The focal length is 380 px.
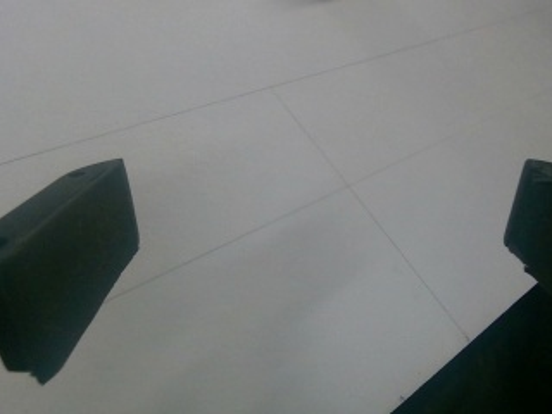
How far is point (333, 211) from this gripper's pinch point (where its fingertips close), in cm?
11.4

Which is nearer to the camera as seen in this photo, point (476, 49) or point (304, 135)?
point (304, 135)

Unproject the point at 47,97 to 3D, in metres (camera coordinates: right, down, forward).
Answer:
(-0.134, -0.065, 0.227)

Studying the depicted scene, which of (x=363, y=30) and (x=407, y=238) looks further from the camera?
(x=363, y=30)

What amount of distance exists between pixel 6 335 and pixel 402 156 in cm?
23.8

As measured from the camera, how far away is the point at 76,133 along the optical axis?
0.713 feet

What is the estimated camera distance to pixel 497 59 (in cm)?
33.5

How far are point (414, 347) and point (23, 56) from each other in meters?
0.286

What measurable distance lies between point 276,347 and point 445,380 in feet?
0.278

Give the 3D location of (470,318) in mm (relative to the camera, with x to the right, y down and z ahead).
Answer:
(105, 60, 197)

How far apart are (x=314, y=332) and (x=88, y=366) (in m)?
0.098

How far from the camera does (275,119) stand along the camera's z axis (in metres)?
0.248

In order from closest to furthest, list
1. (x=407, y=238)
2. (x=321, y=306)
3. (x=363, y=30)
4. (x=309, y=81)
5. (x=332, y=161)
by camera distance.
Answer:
(x=321, y=306) → (x=407, y=238) → (x=332, y=161) → (x=309, y=81) → (x=363, y=30)

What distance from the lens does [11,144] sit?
8.14 inches

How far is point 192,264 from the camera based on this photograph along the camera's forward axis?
18.8 cm

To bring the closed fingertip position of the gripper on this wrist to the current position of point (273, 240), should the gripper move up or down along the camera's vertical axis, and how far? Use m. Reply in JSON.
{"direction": "down", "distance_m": 0.023}

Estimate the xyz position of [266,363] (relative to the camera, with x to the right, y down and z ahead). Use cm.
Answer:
(-0.4, 7.0, 16.9)

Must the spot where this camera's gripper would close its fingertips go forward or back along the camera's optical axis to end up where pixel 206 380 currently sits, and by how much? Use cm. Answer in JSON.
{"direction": "forward", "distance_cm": 5.4}

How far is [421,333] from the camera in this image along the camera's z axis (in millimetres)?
188

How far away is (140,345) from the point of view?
0.164m

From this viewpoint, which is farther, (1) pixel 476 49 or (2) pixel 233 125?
(1) pixel 476 49

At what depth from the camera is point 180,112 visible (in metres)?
0.238

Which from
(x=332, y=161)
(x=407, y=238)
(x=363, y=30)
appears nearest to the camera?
(x=407, y=238)

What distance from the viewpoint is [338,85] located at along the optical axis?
0.278 m

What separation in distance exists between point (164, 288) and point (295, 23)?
241 mm

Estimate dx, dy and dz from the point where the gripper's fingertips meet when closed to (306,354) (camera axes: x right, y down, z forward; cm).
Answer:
(0.3, 7.3, 6.6)

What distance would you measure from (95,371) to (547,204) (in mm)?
168
